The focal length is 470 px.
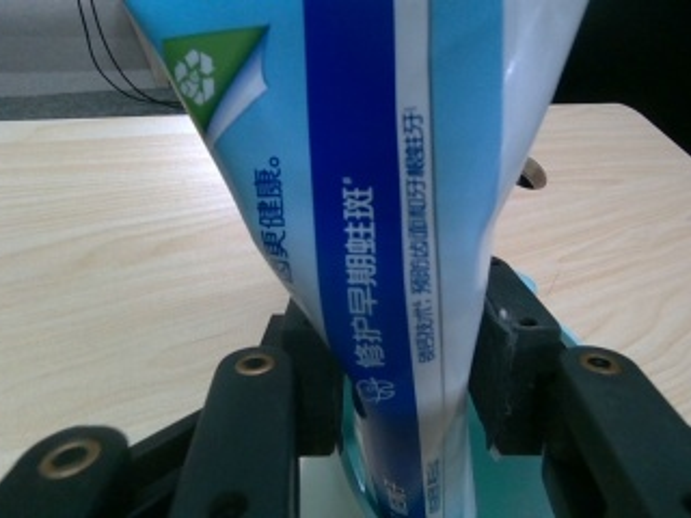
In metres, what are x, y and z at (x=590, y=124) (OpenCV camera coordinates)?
(0.253, -0.139, 0.475)

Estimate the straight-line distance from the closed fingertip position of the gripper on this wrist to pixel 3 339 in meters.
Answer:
0.180

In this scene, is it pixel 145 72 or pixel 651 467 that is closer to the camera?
pixel 651 467

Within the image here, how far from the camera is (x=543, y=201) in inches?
14.39

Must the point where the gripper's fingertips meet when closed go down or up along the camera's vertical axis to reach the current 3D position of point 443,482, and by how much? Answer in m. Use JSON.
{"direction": "down", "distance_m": 0.033}

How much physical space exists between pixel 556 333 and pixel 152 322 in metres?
0.192

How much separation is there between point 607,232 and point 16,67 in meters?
1.486

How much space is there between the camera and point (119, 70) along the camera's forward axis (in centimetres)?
135.8

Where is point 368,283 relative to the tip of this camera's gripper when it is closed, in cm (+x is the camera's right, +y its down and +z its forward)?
(-0.9, -0.4, -4.8)

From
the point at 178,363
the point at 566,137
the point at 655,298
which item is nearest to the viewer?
the point at 178,363

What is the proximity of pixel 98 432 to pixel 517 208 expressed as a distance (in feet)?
1.109

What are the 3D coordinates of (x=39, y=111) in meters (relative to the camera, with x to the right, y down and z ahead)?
(-0.770, -0.373, 1.192)

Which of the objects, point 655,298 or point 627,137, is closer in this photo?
point 655,298

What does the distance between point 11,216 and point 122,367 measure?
0.339ft

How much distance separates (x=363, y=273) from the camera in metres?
0.064

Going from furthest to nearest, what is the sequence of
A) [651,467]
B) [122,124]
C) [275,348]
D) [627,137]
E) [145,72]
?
1. [145,72]
2. [627,137]
3. [122,124]
4. [275,348]
5. [651,467]

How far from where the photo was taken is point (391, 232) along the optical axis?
61mm

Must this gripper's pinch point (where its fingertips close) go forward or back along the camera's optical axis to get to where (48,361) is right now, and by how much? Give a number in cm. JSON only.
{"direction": "forward", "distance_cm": 8.5}

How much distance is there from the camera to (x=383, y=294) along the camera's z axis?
0.214ft

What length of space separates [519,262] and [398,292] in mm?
271

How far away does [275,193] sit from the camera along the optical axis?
0.062m

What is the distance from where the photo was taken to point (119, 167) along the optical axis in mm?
276

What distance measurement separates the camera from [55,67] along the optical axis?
4.263 feet

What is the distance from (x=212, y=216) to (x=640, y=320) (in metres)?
0.283

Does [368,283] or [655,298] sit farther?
[655,298]

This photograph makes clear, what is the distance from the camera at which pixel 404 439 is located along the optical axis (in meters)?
0.078

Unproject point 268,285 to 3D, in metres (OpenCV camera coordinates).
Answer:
(-0.040, 0.014, 0.250)
